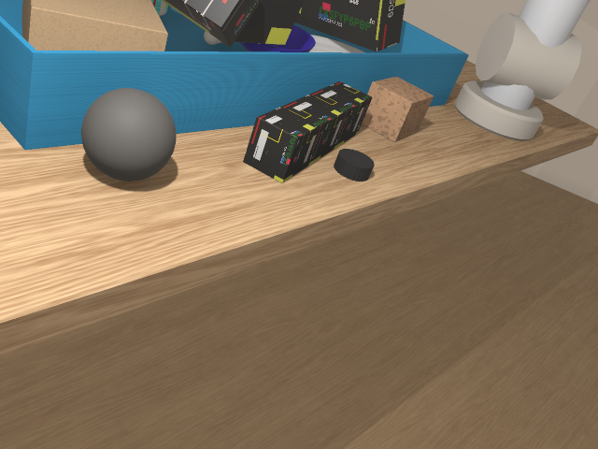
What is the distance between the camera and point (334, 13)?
826 millimetres

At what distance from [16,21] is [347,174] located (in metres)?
0.380

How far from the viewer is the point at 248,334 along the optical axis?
150.8 cm

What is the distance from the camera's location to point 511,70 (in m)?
0.788

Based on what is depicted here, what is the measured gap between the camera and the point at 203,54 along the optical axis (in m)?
0.503

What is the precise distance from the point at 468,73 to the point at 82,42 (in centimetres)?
75.2

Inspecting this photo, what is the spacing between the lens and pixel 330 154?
0.602 metres

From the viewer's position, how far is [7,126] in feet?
1.481

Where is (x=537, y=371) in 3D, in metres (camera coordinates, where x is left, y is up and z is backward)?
(-0.688, -0.425, -1.766)

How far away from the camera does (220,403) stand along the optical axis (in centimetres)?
130.5

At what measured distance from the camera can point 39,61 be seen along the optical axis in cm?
40.7

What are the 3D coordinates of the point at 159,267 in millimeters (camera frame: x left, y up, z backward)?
(88, -27, -380)

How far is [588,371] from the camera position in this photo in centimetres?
184.7

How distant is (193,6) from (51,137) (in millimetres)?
185

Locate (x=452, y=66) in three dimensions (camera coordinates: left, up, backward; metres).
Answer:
(-0.205, 0.210, -0.814)

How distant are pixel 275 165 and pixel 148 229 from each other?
14.6 cm

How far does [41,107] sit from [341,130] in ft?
0.939
